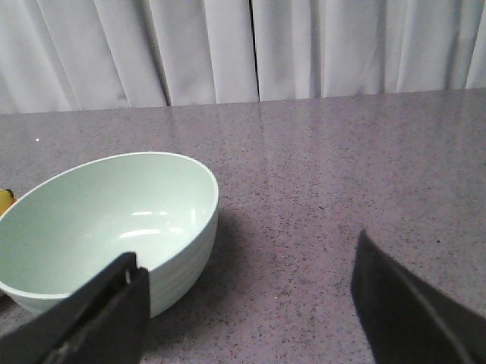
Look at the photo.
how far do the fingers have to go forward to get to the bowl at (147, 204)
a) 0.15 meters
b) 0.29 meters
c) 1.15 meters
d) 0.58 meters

b) 0.29 meters

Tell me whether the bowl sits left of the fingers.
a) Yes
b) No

a) Yes

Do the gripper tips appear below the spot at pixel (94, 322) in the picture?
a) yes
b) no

b) no

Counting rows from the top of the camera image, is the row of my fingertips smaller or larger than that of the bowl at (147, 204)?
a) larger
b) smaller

a) larger

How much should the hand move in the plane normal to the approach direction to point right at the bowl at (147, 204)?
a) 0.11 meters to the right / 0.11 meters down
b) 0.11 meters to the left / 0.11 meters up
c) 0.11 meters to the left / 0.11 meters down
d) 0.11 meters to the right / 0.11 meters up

c) 0.11 meters to the left / 0.11 meters down

